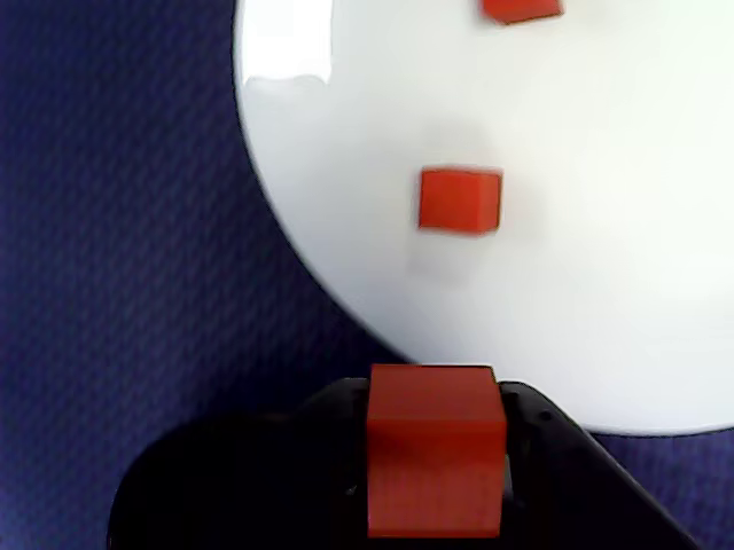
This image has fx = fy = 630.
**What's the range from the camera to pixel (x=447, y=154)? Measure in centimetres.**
22.1 centimetres.

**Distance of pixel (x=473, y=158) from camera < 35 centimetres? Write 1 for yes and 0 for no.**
1

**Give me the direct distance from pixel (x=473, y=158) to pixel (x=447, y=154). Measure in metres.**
0.009 metres.

